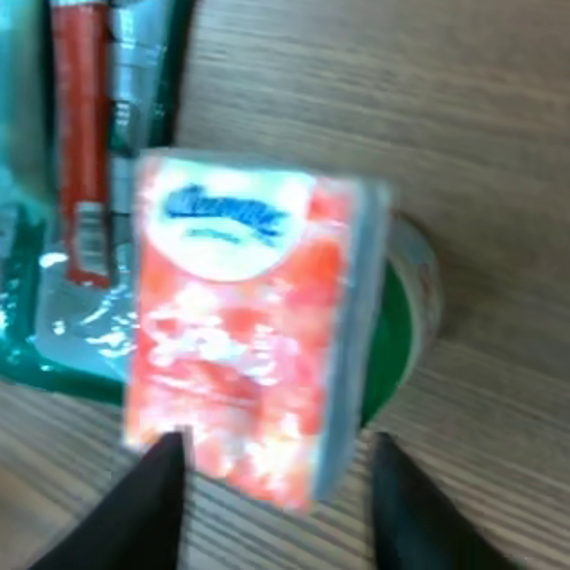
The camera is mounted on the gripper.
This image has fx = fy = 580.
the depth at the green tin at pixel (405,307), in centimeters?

15.4 centimeters

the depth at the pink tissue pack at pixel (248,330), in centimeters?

12.3 centimeters

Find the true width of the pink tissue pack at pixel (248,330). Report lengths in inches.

2.1 inches

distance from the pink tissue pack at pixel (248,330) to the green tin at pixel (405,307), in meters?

0.051 meters

